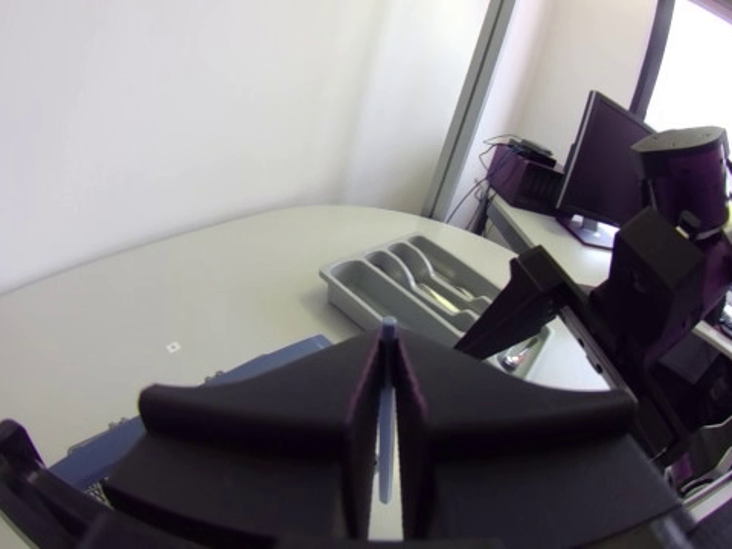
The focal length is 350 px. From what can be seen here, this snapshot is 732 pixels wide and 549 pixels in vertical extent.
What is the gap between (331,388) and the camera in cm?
6.1

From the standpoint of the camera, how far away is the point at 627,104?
1.398 m

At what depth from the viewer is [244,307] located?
0.519 meters

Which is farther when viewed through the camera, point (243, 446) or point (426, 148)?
point (426, 148)

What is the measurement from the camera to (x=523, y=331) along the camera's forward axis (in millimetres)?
197

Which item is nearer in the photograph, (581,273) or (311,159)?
(311,159)

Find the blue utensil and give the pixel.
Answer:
(388, 420)

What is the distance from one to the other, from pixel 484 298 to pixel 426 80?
30.16 inches

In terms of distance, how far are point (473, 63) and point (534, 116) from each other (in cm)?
137.7

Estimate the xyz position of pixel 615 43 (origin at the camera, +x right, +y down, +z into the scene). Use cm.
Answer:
(145.0, -133.1, 128.2)

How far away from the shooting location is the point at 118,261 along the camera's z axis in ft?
1.685

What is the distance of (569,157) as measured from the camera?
0.976 m

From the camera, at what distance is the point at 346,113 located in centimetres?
82.2

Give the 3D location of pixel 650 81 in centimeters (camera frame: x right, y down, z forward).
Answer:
(164.4, -109.2, 125.3)

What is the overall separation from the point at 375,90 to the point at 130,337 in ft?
2.705

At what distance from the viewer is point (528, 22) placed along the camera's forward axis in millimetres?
1311

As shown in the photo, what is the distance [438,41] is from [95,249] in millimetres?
1087

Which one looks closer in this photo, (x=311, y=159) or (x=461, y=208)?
(x=311, y=159)
